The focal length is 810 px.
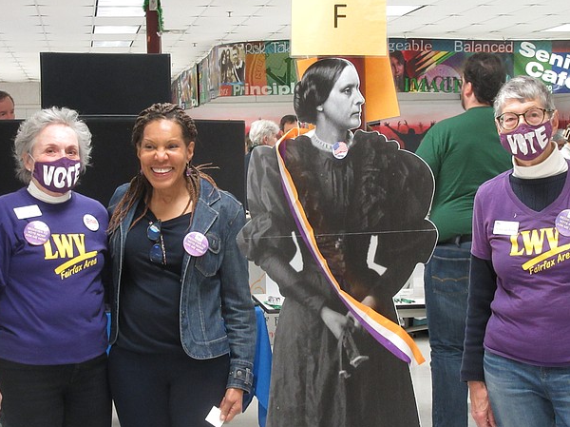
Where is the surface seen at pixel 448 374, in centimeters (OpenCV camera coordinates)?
(66, 65, 323)

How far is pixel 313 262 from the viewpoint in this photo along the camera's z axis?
2454 millimetres

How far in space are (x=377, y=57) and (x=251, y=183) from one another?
551mm

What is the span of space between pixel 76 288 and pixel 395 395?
1.02 metres

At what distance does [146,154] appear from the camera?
2305 mm

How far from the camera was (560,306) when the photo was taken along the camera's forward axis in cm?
204

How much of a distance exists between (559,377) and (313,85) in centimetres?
109

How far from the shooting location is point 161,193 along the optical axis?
7.71ft

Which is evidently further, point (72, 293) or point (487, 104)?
point (487, 104)

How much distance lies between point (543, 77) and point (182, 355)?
9.42 meters

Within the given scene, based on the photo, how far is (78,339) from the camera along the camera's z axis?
2.29 meters

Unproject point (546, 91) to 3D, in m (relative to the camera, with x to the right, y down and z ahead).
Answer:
(0.72, -0.33, 2.21)

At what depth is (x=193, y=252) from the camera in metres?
2.25

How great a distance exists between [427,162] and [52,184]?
150 centimetres

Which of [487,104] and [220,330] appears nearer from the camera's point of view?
[220,330]

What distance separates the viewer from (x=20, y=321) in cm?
228

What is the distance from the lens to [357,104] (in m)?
2.45

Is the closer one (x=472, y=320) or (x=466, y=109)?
(x=472, y=320)

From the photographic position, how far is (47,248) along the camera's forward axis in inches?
90.1

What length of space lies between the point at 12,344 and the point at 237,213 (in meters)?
0.74

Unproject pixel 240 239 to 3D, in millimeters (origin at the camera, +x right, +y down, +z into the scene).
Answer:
(-131, 76, 2390)
